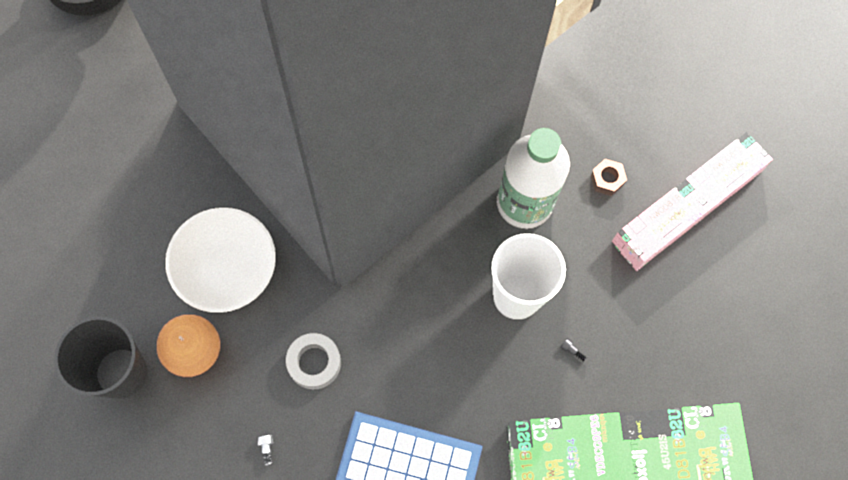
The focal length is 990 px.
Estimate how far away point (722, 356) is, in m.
1.02
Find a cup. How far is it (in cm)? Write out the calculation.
Position in the image: (526, 274)
Edge pixels: (528, 234), (528, 316)
Size in pixels = 316 - 234 = 82 px
True size ≈ 8.4 cm
Distance from the camera = focal length · true size / size in pixels = 990 · 8.4 / 82 = 101.4 cm
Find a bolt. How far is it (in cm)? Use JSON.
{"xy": [266, 447], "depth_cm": 97.1}
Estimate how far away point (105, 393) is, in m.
0.91
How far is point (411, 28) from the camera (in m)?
0.65
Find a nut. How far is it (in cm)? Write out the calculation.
Position in the image: (612, 169)
Edge pixels: (595, 190), (621, 164)
Size in pixels = √((621 - 595)² + (190 - 164)²) = 37 px
True size ≈ 4.1 cm
Distance from the camera = focal length · true size / size in pixels = 990 · 4.1 / 37 = 109.7 cm
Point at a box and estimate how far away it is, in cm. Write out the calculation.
Position in the image: (691, 201)
Edge pixels: (623, 255), (759, 146)
Size in pixels = √((759 - 623)² + (255 - 146)²) = 174 px
True size ≈ 18.9 cm
Distance from the camera = focal length · true size / size in pixels = 990 · 18.9 / 174 = 107.5 cm
